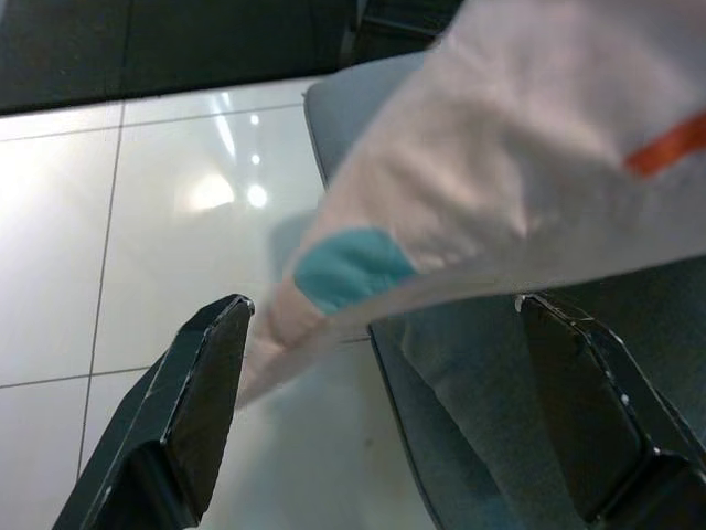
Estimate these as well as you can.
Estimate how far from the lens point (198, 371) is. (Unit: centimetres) 7.8 cm
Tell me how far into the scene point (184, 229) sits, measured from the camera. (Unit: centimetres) 85.3 cm
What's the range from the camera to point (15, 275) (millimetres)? 813 mm
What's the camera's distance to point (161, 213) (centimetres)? 86.5 cm
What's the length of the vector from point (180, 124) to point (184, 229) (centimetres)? 25.3 cm
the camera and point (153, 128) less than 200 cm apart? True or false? true
